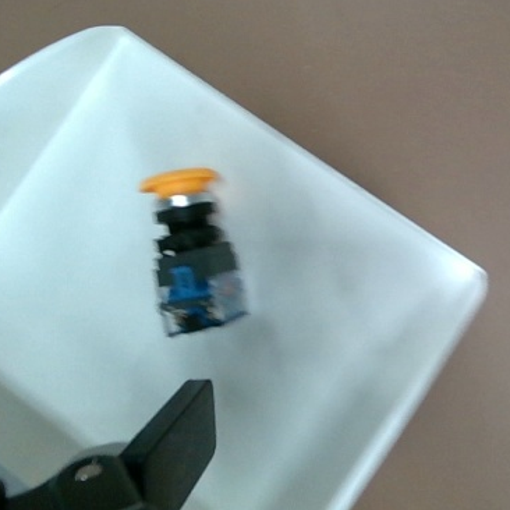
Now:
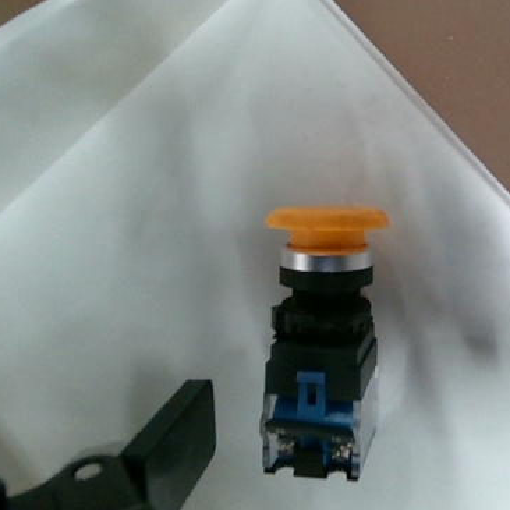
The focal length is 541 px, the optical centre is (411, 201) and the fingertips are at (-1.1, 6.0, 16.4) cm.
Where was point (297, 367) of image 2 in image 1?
[172, 267]
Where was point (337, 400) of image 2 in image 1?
[201, 280]
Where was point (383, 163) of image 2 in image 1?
[219, 146]
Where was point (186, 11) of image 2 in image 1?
[71, 84]
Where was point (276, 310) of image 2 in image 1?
[157, 240]
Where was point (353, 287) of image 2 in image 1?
[200, 215]
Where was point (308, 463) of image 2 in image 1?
[194, 325]
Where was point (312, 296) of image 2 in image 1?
[176, 224]
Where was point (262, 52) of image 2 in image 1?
[129, 97]
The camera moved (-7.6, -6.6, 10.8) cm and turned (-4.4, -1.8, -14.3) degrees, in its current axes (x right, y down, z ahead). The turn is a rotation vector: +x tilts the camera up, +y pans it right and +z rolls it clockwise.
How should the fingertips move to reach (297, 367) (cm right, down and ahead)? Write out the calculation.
Same point in image 1: (172, 267)
Lens distortion: small
With the camera's turn undone = (172, 267) rotated by (4.4, 1.8, 14.3) degrees = (189, 167)
Shift in y = 167 - 367 = -200 px
Pixels from centre = 167 - 201 = -34 px
Depth = (focal length × move down - pixels from centre × move ahead) / shift = (541 × (-6.6) - (-34) × 10.8) / (-200) = (-3570.6 - (-367.2)) / (-200) = -3203.4 / (-200) = 16.0 cm
Right of the camera = (x - centre x) × depth / focal length = (297 - 411) × 16.0 / 541 = -3.4 cm
Down from the camera = (y - centre y) × depth / focal length = (367 - 201) × 16.0 / 541 = 4.9 cm
From the fingertips = (right, down, depth) - fingertips = (-3.4, 4.9, 16.0) - (-1.1, 6.0, 16.4) = (-2.3, -1.1, -0.4) cm
Between the fingers? maybe
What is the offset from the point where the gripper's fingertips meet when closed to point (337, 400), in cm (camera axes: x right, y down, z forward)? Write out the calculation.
Same point in image 1: (201, 280)
Lens distortion: small
With the camera's turn undone = (201, 280) rotated by (4.4, 1.8, 14.3) degrees = (213, 187)
Shift in y = 187 - 400 = -213 px
Pixels from centre = 187 - 201 = -14 px
Depth = (focal length × move down - pixels from centre × move ahead) / shift = (541 × (-6.6) - (-14) × 10.8) / (-213) = (-3570.6 - (-151.2)) / (-213) = -3419.4 / (-213) = 16.1 cm
Right of the camera = (x - centre x) × depth / focal length = (337 - 411) × 16.1 / 541 = -2.2 cm
Down from the camera = (y - centre y) × depth / focal length = (400 - 201) × 16.1 / 541 = 5.9 cm
From the fingertips = (right, down, depth) - fingertips = (-2.2, 5.9, 16.1) - (-1.1, 6.0, 16.4) = (-1.1, -0.1, -0.3) cm
Between the fingers? yes
